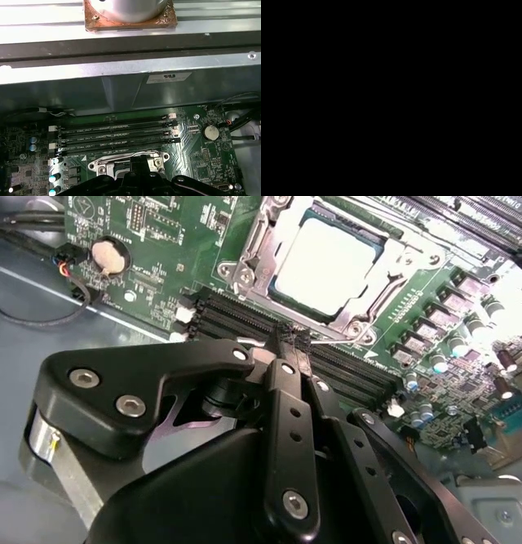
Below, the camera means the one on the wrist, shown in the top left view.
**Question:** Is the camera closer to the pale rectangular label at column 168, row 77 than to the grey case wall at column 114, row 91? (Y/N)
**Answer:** Y.

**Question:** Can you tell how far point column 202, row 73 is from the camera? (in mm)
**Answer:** Around 116 mm.

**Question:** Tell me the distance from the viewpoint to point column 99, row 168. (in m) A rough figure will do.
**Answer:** Around 0.19 m.

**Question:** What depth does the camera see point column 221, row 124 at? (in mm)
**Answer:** Around 218 mm.

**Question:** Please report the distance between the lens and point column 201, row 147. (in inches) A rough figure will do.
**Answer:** Around 8 in.

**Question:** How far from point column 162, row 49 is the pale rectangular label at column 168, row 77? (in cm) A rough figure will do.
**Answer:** Around 4 cm.

